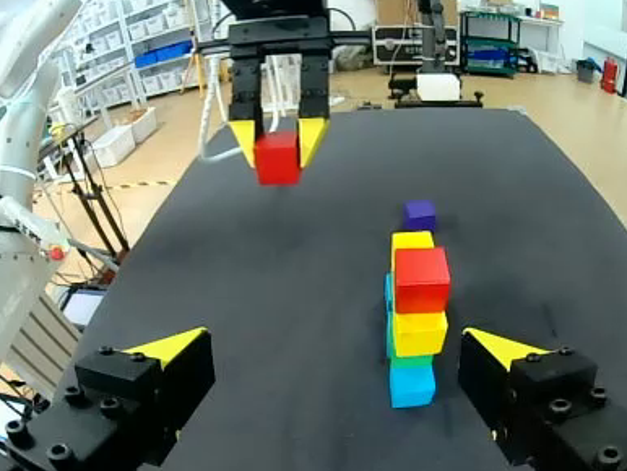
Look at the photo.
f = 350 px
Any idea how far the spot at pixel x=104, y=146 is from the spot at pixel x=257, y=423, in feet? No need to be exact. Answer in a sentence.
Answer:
I get 10 ft.
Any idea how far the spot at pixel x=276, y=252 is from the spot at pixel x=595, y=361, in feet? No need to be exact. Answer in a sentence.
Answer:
I get 1 ft.
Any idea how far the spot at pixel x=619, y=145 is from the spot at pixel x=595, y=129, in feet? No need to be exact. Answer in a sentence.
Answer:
I get 1 ft.
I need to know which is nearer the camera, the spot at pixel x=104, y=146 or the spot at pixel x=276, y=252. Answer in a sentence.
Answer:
The spot at pixel x=276, y=252 is closer.
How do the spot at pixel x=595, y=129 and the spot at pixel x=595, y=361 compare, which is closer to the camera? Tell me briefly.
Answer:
Should be the spot at pixel x=595, y=361.
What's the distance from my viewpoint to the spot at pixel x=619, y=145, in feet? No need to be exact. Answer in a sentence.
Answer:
The spot at pixel x=619, y=145 sits about 6 ft away.
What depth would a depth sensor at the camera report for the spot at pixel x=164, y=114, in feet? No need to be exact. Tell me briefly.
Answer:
Somewhere near 12 ft.
